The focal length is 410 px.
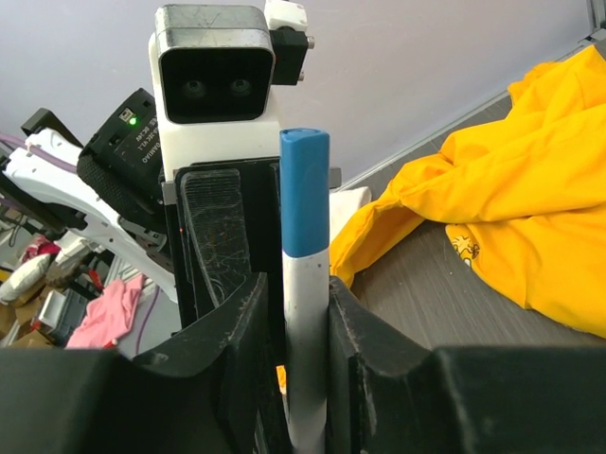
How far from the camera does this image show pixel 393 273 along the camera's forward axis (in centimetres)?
61.4

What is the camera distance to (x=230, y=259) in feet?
0.511

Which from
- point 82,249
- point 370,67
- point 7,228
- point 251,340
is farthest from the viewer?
point 82,249

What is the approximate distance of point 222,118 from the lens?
0.176m

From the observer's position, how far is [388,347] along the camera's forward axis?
81 mm

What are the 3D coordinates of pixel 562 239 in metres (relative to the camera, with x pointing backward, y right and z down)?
(-0.442, 0.281, 0.014)

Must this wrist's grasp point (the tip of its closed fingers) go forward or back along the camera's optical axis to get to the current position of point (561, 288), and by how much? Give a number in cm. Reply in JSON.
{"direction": "forward", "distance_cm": 26.4}

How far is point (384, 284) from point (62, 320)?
3147 mm

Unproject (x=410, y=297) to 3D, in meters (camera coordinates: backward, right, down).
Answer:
(-0.570, 0.150, 0.098)

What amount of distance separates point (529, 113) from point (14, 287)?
369.6 centimetres

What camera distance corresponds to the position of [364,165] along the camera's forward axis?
34.88 inches

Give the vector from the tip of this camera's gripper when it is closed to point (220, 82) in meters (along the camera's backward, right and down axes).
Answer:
(-0.011, -0.028, -0.076)

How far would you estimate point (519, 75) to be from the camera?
0.788 m

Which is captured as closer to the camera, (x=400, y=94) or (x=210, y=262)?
(x=210, y=262)

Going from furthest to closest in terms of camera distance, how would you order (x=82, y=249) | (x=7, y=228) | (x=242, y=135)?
(x=82, y=249) > (x=7, y=228) > (x=242, y=135)

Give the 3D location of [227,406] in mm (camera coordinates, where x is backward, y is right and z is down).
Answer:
(-71, -13, 31)

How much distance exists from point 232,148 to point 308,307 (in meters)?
0.090

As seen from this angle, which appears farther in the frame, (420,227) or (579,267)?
(420,227)

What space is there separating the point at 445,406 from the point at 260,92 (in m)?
0.156

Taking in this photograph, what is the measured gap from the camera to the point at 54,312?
299.4cm

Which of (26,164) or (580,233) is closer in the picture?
(26,164)

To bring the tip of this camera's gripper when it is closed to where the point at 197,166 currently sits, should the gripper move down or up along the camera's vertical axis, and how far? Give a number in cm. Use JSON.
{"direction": "up", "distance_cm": 4.3}

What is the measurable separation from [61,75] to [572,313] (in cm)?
82.4

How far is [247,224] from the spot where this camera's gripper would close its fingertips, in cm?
3.1

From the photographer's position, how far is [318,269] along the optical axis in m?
0.110

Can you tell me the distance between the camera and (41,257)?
2884 millimetres

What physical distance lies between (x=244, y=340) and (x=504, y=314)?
46.9 centimetres
